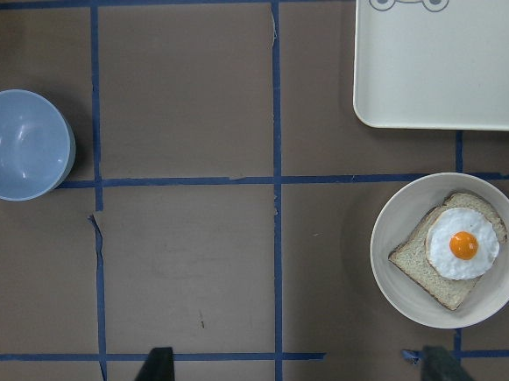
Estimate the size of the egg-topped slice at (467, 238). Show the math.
Actual size ≈ 9.1 cm
Edges: (436, 270), (487, 219)
Apparent size = √((487 − 436)² + (270 − 219)²) = 72 px
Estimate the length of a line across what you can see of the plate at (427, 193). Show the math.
Actual size ≈ 19.9 cm
Edges: (448, 172), (448, 328)
Apparent size = 328 − 172 = 156 px
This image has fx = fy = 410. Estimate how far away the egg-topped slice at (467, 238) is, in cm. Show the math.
Depth = focal length × actual size / apparent size = 410 × 9.1 / 72 = 51.8 cm
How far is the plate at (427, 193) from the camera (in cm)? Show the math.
Depth = focal length × actual size / apparent size = 410 × 19.9 / 156 = 52.3 cm
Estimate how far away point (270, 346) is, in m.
0.547
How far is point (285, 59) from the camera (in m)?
0.534
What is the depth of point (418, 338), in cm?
54.4
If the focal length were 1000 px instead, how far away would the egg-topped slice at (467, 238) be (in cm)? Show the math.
Depth = focal length × actual size / apparent size = 1000 × 9.1 / 72 = 126.4 cm
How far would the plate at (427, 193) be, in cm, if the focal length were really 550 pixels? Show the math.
Depth = focal length × actual size / apparent size = 550 × 19.9 / 156 = 70.2 cm
